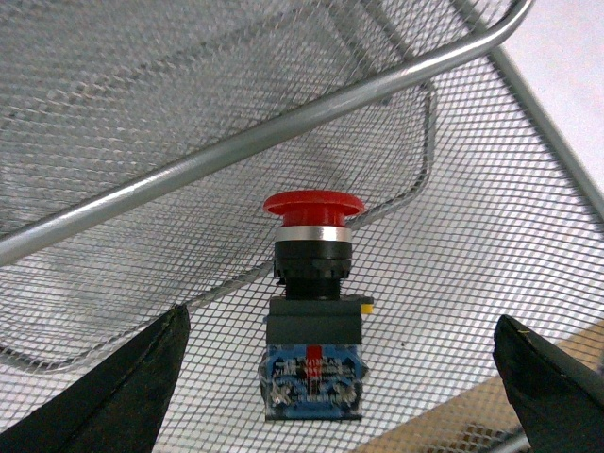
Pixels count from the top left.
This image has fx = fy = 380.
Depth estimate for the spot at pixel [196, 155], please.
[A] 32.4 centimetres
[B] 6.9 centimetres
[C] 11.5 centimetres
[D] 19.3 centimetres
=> [C]
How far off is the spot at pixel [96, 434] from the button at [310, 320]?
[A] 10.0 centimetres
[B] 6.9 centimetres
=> [B]
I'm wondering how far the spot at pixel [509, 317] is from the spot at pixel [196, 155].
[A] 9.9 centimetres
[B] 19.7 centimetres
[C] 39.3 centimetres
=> [A]
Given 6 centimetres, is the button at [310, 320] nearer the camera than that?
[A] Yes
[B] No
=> [B]
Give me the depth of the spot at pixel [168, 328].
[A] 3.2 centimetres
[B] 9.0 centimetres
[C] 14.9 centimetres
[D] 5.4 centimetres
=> [B]
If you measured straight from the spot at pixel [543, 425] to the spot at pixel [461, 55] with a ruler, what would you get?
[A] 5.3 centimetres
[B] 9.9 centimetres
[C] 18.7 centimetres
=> [B]
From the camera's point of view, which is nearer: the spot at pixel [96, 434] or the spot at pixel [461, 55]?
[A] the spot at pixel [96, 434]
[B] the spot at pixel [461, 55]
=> [A]
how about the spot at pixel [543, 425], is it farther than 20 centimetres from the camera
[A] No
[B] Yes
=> [A]
